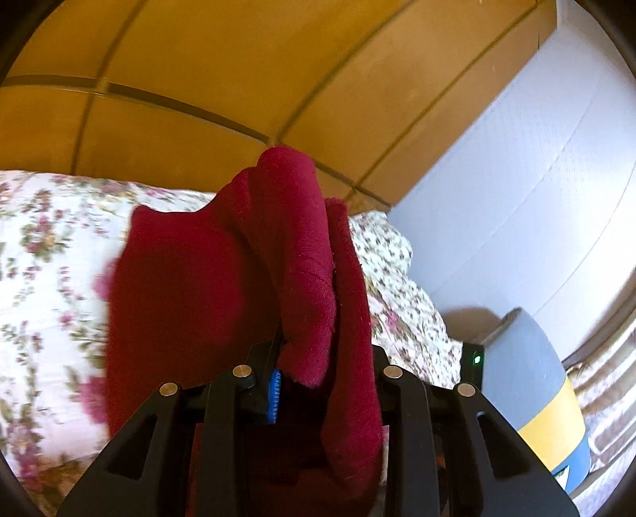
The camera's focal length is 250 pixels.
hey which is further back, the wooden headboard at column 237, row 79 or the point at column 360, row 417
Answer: The more distant is the wooden headboard at column 237, row 79.
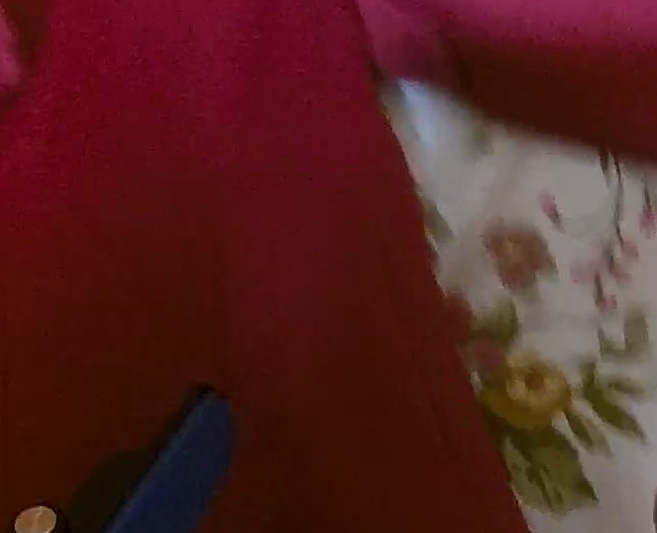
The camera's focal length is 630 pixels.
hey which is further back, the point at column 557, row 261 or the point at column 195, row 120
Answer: The more distant is the point at column 195, row 120.
